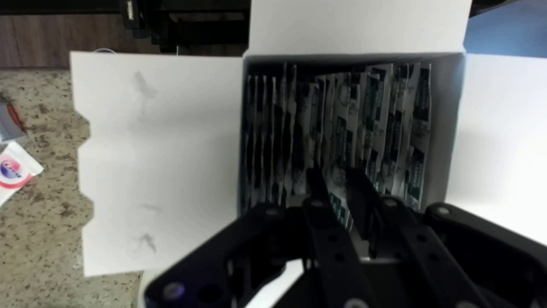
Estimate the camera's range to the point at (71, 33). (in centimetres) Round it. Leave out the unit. 103
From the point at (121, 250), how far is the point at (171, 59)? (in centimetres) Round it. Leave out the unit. 8
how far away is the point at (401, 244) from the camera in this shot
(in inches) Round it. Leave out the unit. 4
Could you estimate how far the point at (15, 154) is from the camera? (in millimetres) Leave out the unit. 285
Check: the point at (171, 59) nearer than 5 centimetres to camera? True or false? False
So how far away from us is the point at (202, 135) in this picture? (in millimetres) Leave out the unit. 136
